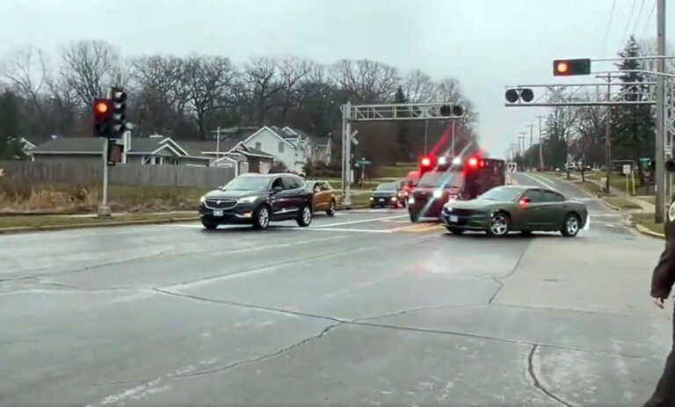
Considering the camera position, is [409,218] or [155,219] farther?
[409,218]

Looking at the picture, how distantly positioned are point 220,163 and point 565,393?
246 ft

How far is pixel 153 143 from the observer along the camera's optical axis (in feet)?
250

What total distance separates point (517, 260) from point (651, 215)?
74.6 feet

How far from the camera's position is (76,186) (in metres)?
37.0

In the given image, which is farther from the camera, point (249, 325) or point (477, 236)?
point (477, 236)

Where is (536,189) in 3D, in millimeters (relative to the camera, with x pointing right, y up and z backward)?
(5675, 401, -21312)

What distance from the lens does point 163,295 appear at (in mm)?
9281

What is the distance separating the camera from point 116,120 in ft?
78.2

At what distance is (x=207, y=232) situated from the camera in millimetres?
20359

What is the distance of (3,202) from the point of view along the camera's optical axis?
31.2 meters

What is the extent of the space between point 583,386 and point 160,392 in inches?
123

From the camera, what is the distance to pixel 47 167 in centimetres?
4922

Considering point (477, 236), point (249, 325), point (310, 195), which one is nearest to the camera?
point (249, 325)

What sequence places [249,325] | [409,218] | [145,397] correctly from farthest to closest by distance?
[409,218]
[249,325]
[145,397]

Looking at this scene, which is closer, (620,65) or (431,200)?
(431,200)

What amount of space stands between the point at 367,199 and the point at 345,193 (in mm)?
9251

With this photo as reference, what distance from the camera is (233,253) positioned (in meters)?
14.6

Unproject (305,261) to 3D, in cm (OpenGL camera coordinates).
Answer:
(-58, -105, -1350)

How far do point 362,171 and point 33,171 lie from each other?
37.6 m

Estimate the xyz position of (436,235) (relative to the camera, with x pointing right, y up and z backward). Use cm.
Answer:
(274, -88, -2070)

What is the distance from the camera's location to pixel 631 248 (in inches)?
711

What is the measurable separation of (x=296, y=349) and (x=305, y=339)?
0.41 meters
